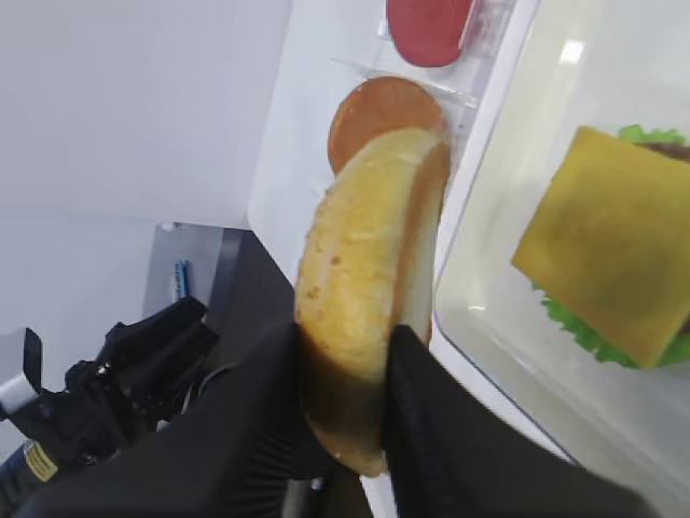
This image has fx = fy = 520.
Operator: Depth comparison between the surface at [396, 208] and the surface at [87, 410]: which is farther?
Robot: The surface at [87, 410].
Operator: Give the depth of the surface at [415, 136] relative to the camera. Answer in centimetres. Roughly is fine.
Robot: Around 13 cm.
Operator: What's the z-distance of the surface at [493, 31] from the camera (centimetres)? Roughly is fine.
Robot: Around 39 cm.
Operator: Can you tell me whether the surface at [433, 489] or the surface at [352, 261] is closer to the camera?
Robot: The surface at [433, 489].
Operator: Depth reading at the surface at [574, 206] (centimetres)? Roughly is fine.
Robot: Around 26 cm.
